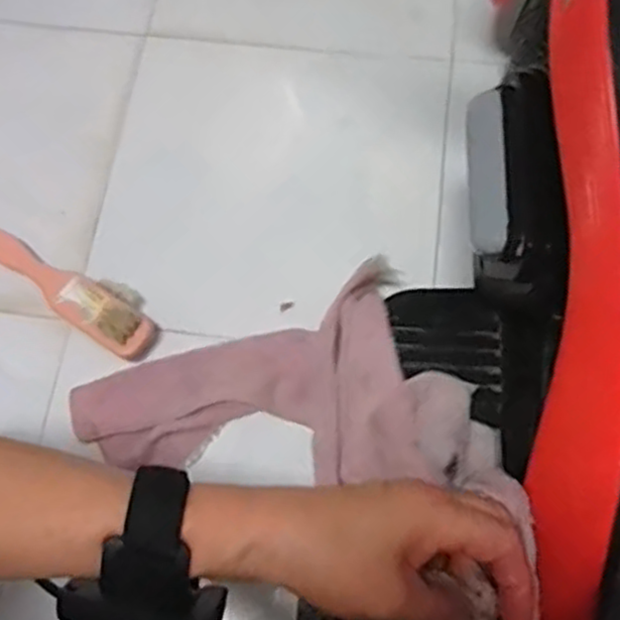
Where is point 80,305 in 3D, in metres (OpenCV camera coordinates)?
(-0.186, -0.003, 0.598)

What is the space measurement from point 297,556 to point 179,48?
0.55 metres

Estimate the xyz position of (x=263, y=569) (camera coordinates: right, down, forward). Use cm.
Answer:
(-1.9, 10.8, 31.3)

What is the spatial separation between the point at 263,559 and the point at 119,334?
30.4 cm

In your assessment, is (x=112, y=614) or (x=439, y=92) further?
(x=439, y=92)

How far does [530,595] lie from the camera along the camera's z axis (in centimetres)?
33.7

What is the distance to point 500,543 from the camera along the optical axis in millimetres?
330

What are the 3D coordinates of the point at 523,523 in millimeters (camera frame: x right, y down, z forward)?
(101, 101, 356)

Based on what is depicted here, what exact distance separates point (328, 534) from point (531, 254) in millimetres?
207

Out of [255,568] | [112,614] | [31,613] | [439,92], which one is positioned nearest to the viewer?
[255,568]

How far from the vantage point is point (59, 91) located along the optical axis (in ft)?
2.38

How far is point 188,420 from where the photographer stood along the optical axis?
0.58 m

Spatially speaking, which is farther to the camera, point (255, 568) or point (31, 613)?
point (31, 613)

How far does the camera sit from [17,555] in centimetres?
29.6

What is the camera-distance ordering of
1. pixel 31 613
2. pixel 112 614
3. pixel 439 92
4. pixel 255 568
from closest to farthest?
pixel 255 568 → pixel 112 614 → pixel 31 613 → pixel 439 92

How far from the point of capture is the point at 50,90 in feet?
2.39

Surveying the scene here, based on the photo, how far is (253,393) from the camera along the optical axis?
0.59 meters

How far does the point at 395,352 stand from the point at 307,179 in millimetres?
287

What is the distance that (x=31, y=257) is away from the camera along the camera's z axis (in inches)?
24.27

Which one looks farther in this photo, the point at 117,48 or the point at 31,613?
the point at 117,48

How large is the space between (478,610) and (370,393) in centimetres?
17.6

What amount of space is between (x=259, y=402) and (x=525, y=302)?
0.22 meters

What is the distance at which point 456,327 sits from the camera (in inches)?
20.79
